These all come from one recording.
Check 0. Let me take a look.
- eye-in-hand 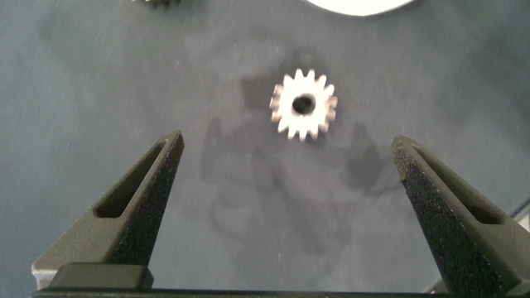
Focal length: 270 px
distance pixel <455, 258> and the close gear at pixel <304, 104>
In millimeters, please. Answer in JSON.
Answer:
{"estimate_mm": 120}
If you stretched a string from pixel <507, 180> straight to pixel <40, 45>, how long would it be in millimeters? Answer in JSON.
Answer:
{"estimate_mm": 359}
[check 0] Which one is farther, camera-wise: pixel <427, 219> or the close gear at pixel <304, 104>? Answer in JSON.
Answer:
{"estimate": "close gear at pixel <304, 104>"}
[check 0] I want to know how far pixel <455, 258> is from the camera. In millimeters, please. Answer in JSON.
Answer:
{"estimate_mm": 80}
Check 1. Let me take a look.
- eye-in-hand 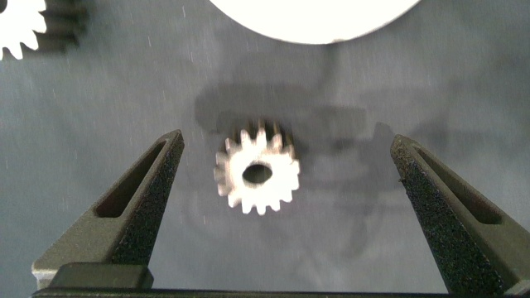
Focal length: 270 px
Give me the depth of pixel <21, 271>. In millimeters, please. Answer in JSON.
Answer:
{"estimate_mm": 178}
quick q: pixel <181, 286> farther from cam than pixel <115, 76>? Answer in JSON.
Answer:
{"estimate": true}
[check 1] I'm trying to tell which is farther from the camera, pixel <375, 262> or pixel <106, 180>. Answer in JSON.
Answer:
{"estimate": "pixel <375, 262>"}
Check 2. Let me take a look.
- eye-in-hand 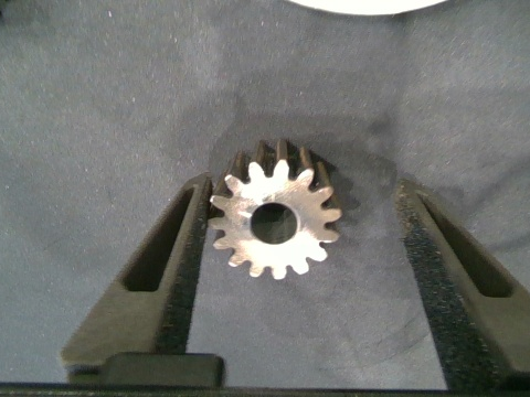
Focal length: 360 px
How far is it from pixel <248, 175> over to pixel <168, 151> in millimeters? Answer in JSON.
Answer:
{"estimate_mm": 35}
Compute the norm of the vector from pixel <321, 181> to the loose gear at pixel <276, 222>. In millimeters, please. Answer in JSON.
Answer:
{"estimate_mm": 22}
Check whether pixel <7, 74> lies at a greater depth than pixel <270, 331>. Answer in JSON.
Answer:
{"estimate": false}
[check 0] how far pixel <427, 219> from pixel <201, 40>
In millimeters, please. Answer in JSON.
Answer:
{"estimate_mm": 168}
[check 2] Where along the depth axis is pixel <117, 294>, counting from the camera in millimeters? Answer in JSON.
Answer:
{"estimate_mm": 77}
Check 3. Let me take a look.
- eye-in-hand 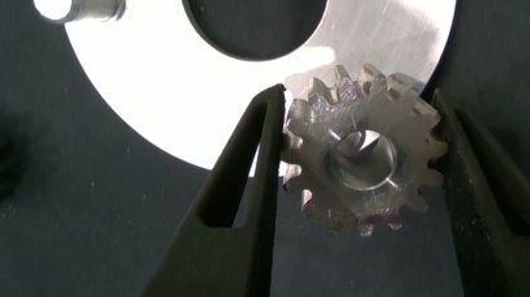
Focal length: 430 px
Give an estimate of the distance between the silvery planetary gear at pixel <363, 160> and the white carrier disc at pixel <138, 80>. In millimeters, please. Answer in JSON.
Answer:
{"estimate_mm": 88}
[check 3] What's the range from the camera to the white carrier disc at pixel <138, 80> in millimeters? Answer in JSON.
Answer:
{"estimate_mm": 156}
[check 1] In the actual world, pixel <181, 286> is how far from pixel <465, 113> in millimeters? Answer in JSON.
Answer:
{"estimate_mm": 210}
